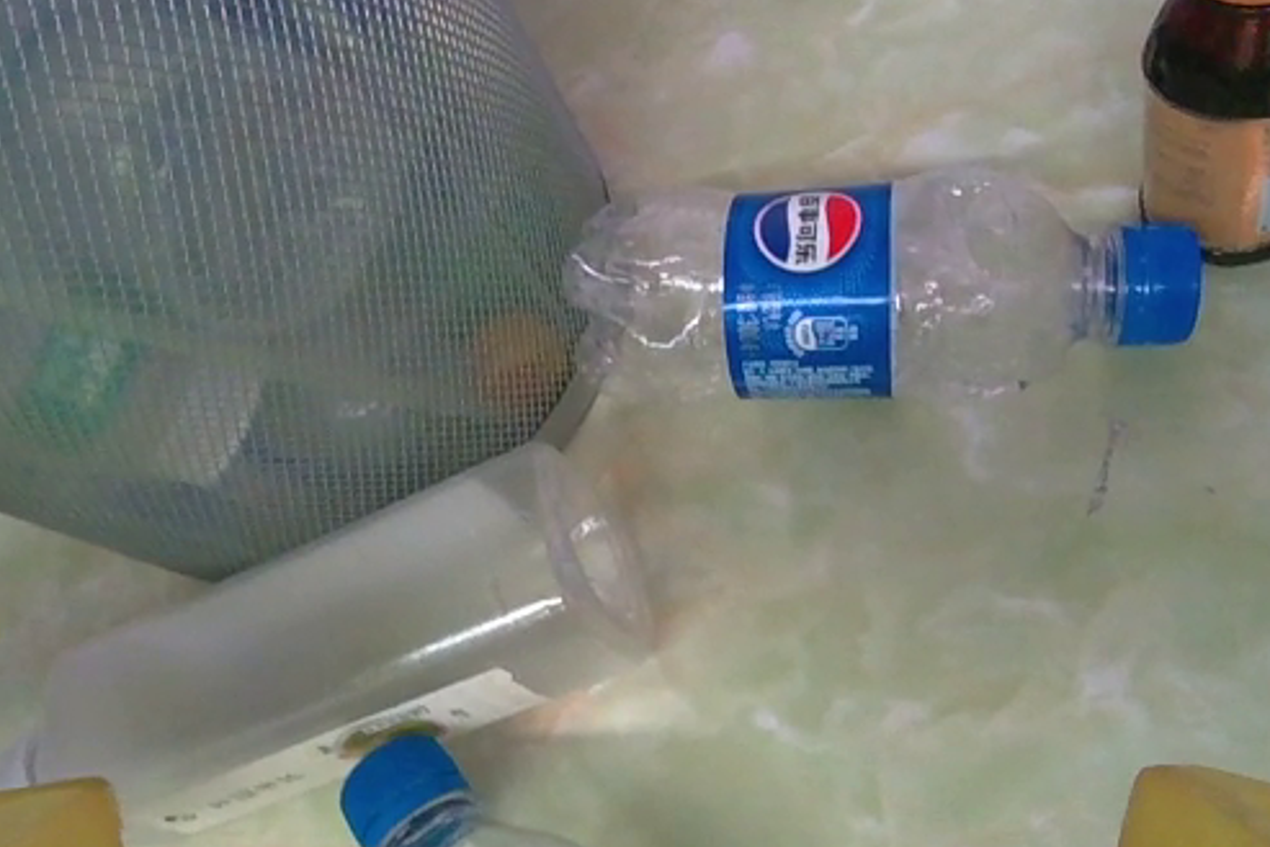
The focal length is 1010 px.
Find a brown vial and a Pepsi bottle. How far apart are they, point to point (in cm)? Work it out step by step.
Brown vial: at (1250, 52), depth ~ 20.7 cm
Pepsi bottle: at (877, 284), depth ~ 24.2 cm
Offset in the image plane ~ 8.1 cm
Depth offset = 24.2 - 20.7 = 3.5 cm
Straight-line distance = sqrt(offset in the image plane**2 + depth offset**2) = sqrt(8.1**2 + 3.5**2) = 8.8 cm
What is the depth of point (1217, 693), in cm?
22.3
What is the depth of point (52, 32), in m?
0.158
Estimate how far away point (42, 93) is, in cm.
16.2
